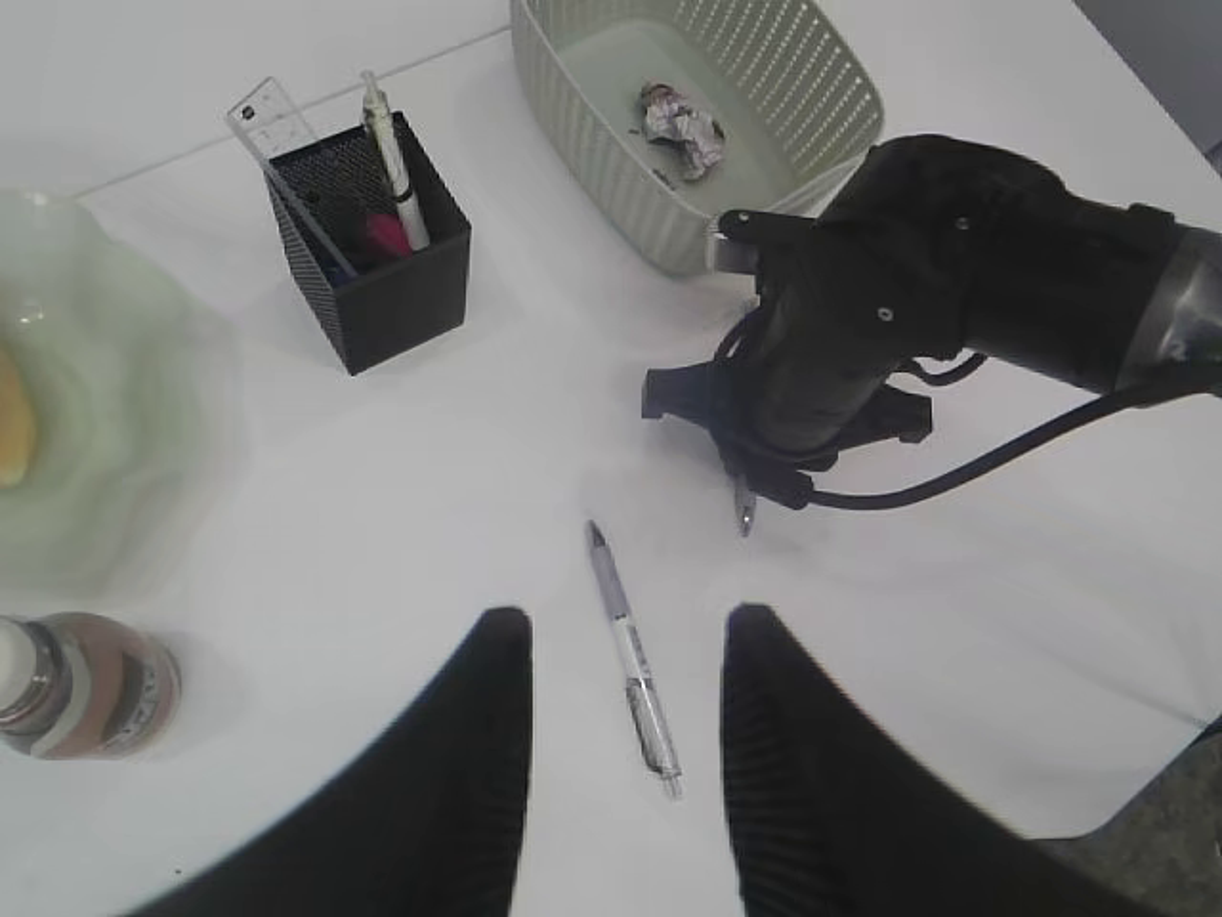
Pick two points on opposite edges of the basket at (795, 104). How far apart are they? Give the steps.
Real size ≈ 19.0 cm
Edge pixels: (550, 137), (875, 137)
Size in pixels = 875 - 550 = 325 px
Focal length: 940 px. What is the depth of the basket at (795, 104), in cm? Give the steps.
Depth = focal length * real size / size in pixels = 940 * 19.0 / 325 = 55.0 cm
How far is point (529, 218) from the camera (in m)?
0.577
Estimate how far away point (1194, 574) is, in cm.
58.4
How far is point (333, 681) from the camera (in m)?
0.470
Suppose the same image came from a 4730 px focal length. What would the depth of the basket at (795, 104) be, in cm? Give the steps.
Depth = focal length * real size / size in pixels = 4730 * 19.0 / 325 = 276.5 cm
